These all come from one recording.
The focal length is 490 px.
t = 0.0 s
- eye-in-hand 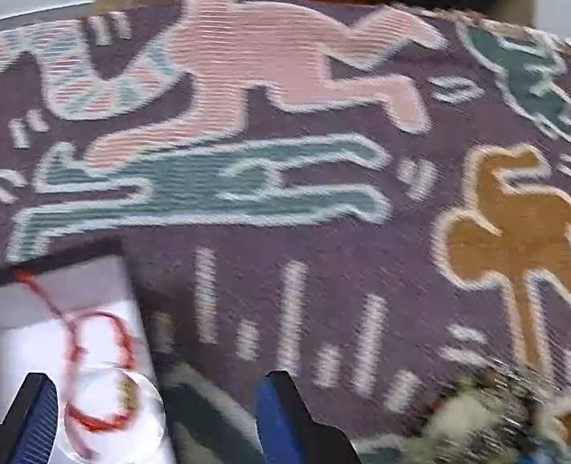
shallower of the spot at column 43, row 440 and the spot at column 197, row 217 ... spot at column 43, row 440
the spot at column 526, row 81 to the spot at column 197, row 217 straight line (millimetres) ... 294
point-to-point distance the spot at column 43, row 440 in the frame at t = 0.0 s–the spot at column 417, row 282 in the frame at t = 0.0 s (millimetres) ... 213
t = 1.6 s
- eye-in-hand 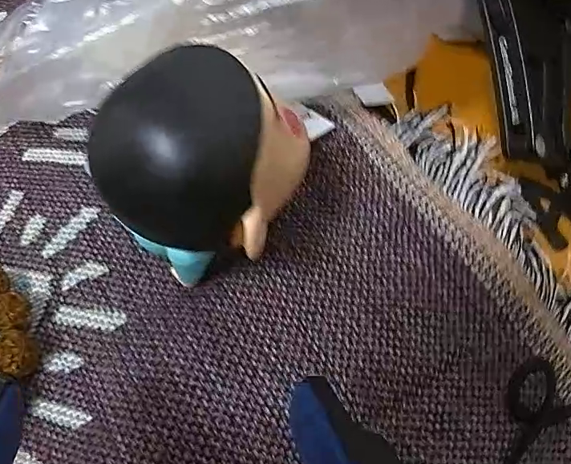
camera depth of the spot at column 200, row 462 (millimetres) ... 151
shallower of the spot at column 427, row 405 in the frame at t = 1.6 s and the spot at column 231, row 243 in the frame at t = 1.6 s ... spot at column 231, row 243 in the frame at t = 1.6 s
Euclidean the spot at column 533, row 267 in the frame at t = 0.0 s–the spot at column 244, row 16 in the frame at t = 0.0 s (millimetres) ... 263
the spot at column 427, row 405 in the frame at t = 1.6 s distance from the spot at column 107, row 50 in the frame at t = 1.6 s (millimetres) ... 172
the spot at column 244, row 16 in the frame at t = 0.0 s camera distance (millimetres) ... 348
